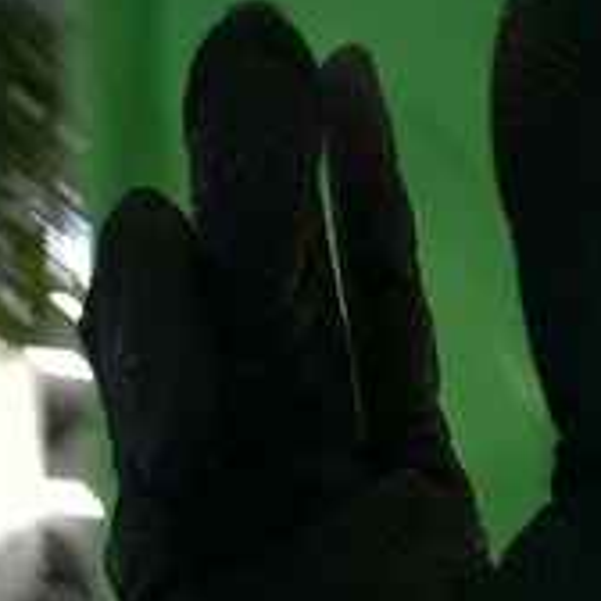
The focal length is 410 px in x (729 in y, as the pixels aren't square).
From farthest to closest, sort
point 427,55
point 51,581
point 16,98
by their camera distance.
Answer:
point 51,581, point 16,98, point 427,55

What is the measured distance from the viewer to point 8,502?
290.2 cm

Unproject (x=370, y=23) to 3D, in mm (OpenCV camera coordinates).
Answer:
(199, -447, 1135)

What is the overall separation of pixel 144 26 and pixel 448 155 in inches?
37.97

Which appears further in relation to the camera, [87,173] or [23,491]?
[23,491]

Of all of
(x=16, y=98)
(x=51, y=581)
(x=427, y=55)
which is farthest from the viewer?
(x=51, y=581)

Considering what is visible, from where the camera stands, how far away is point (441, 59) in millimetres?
1124

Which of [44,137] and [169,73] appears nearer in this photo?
[169,73]

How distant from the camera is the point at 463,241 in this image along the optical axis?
3.868ft

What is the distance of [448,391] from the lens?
123.3 centimetres

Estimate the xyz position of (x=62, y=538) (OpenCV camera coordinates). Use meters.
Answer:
(-1.970, 1.106, 3.360)

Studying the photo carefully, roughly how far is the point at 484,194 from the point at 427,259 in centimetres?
19.0

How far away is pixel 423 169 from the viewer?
3.820 ft

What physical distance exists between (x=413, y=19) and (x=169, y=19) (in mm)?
741

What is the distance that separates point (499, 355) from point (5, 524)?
3.26 m

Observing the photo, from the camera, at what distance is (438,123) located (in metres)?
1.15

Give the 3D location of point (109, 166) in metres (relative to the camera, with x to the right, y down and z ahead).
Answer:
(-0.598, -0.236, 1.243)

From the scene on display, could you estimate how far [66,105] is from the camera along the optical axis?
246.7 centimetres

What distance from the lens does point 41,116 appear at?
2.40 metres

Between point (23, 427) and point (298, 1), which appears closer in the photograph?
point (298, 1)

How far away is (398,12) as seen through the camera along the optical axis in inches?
44.23

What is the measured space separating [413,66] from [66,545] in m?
3.52

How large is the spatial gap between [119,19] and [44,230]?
5.573 feet
